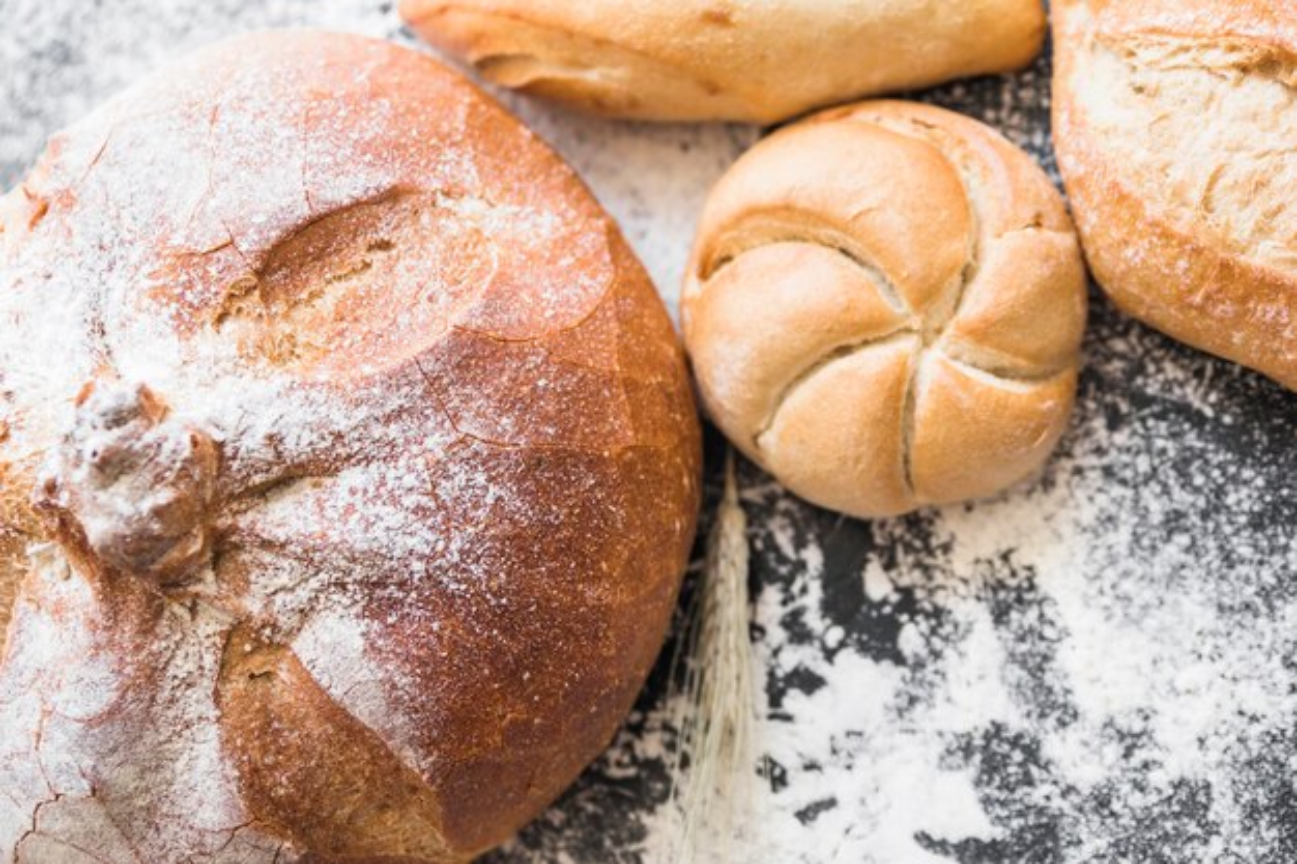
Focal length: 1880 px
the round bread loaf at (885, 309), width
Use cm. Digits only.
10.0
